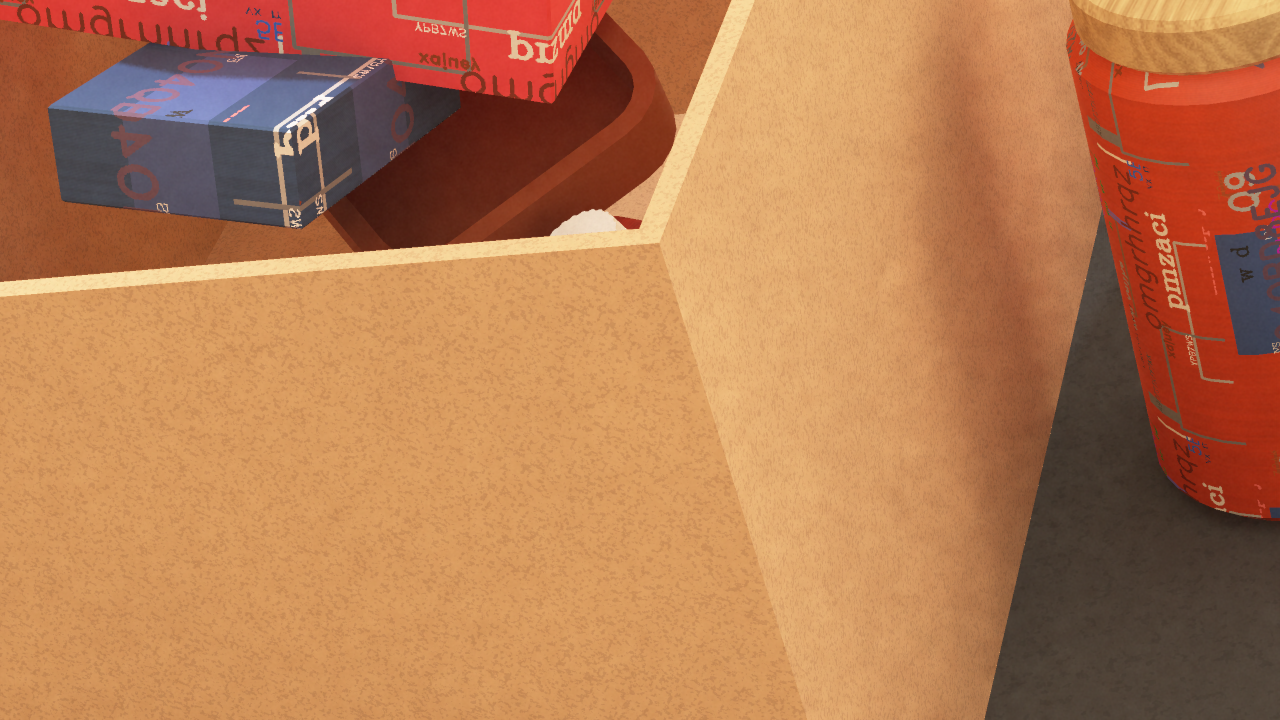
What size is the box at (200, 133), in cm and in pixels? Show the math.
Real size ≈ 9.6 cm
Edge pixels: (50, 124), (408, 147)
Size in the image = √((408 − 50)² + (147 − 124)²) = 359 px
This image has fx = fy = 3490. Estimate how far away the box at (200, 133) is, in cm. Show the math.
Depth = focal length × real size ÷ size in the image = 3490 × 9.6 ÷ 359 = 93.3 cm
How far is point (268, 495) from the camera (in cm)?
71.8
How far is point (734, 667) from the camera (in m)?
0.717
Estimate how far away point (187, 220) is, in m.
1.116
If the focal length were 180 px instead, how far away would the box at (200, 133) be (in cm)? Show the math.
Depth = focal length × real size ÷ size in the image = 180 × 9.6 ÷ 359 = 4.8 cm
